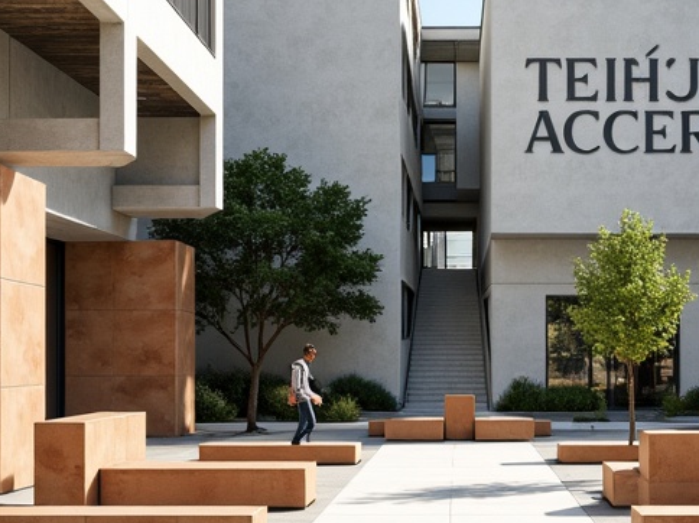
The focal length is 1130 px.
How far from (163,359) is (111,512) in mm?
14813

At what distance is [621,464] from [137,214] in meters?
12.4

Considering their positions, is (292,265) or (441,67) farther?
(441,67)

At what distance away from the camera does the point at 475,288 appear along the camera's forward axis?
1851 inches

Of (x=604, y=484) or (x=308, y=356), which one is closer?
(x=604, y=484)

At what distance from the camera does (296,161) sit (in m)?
33.2

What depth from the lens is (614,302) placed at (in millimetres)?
19142

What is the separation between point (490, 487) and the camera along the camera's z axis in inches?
610

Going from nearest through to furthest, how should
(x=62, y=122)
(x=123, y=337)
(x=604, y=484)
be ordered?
1. (x=604, y=484)
2. (x=62, y=122)
3. (x=123, y=337)

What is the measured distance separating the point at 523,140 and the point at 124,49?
18.0 metres

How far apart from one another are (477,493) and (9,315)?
268 inches

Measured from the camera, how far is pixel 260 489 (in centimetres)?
1322

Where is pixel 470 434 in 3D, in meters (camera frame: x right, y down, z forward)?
(2.62, 3.74, 24.21)

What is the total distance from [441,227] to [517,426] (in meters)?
32.1

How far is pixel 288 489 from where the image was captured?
13326mm

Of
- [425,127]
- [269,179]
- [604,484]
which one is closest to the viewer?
[604,484]

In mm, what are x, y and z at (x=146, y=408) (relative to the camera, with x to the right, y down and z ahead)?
(-4369, 3198, 24720)

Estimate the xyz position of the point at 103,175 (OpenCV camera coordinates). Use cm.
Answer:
(-481, -165, 2295)

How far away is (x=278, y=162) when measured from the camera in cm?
2985

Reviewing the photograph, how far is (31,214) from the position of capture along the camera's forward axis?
55.3 feet

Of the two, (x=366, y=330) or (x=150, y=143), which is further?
(x=366, y=330)

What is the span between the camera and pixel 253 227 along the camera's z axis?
2803cm

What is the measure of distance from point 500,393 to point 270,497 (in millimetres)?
20793
